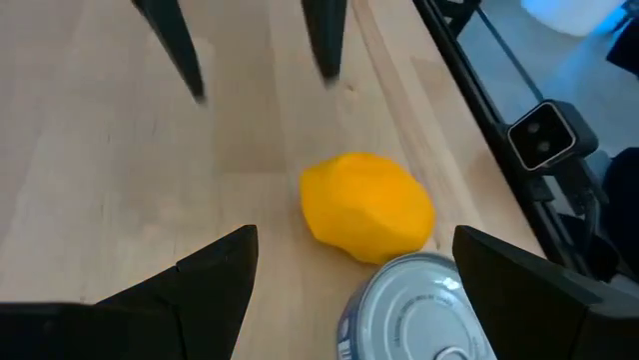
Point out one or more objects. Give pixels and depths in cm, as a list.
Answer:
- lemon (366,204): 17.8 cm

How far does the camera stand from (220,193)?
201 mm

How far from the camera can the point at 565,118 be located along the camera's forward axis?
0.804 ft

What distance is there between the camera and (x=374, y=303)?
157 mm

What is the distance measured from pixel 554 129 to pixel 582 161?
0.031 m

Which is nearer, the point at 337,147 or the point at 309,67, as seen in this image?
the point at 337,147

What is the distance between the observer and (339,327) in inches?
6.75

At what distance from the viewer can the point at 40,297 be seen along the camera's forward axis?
0.475ft

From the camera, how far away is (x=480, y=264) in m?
0.089

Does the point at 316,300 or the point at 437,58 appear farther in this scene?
the point at 437,58

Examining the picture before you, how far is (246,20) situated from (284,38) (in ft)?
0.131

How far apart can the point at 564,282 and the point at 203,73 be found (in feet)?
0.847

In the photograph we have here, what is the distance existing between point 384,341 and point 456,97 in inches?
11.05

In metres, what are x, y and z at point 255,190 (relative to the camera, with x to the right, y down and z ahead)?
(-0.044, 0.004, 0.210)

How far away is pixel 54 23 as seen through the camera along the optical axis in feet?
0.769

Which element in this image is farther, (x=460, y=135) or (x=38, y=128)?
(x=460, y=135)

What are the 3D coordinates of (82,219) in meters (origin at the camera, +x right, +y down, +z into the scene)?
(-0.126, 0.019, 0.168)

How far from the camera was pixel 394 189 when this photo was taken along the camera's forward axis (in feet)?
0.604
